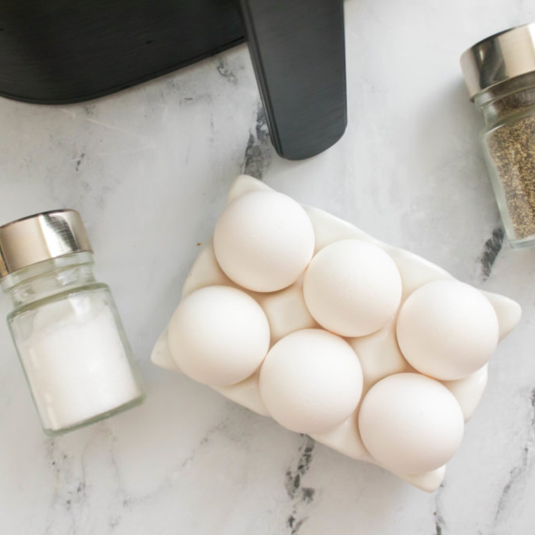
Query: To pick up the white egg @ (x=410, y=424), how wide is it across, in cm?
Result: 4.4
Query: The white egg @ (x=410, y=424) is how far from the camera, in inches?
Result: 14.0
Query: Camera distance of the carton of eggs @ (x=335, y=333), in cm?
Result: 37.2
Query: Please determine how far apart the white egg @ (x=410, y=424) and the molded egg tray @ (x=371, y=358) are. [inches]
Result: 1.5
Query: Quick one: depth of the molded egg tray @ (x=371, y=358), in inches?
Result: 14.9
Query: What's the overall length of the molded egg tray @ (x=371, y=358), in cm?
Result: 13.7
